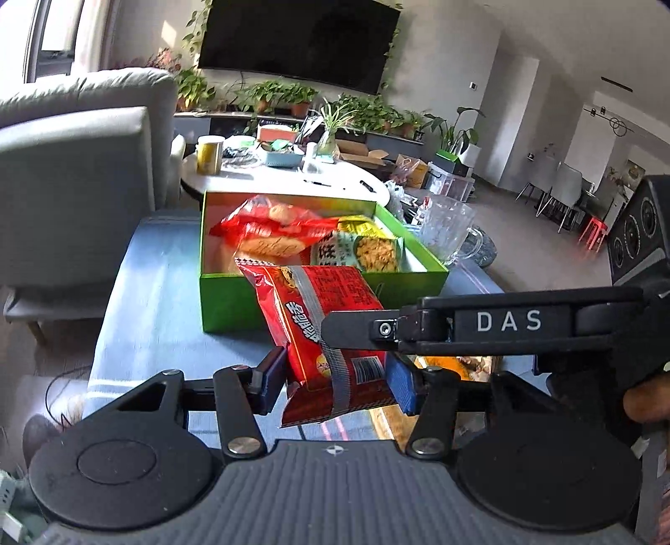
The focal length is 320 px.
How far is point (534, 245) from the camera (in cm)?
261.3
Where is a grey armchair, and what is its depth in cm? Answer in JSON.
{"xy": [87, 165], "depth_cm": 35.7}
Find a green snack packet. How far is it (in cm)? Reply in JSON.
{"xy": [371, 254], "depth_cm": 38.7}
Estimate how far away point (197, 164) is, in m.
0.88
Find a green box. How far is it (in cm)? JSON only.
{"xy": [229, 303], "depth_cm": 27.6}
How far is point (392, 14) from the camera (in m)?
2.00
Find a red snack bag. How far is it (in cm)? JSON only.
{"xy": [264, 226], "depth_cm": 32.2}
